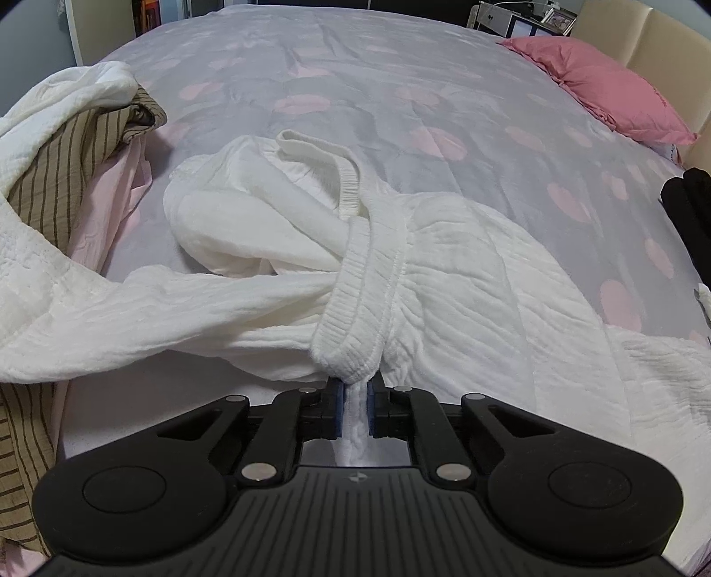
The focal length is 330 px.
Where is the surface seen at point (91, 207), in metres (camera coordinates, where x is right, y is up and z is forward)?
(-0.203, 0.068, 0.185)

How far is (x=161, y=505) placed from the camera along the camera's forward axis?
4.4cm

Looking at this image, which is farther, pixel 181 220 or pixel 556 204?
pixel 556 204

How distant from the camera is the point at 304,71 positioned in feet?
1.46

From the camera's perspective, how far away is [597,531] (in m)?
0.03

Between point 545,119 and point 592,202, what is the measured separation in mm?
250

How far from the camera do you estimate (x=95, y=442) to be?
144 millimetres

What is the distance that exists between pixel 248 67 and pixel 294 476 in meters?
0.61

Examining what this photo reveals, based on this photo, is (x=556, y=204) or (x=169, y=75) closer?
(x=556, y=204)

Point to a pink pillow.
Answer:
(613, 93)

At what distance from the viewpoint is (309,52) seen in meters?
0.51

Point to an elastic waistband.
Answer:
(360, 306)

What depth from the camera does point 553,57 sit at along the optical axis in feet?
2.50

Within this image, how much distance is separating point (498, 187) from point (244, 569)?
36.5 cm

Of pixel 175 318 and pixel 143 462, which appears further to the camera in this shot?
pixel 175 318

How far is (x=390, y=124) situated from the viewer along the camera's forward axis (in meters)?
0.36

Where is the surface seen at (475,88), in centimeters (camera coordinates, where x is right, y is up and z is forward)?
(22.0, 39.0, 50.3)

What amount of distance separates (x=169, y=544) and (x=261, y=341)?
0.11 metres

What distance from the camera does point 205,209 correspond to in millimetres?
176
